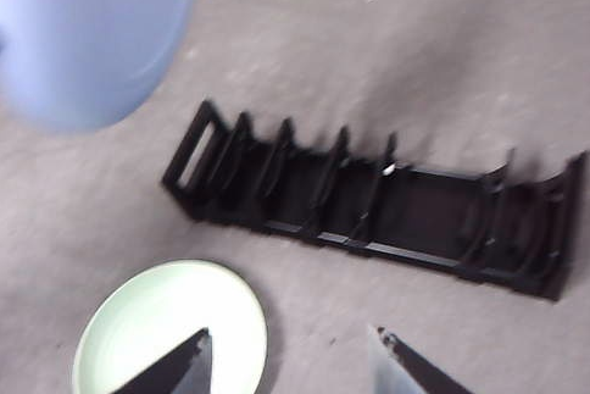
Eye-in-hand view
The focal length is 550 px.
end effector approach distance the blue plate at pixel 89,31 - 13 centimetres
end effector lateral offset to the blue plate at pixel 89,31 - left 9 centimetres
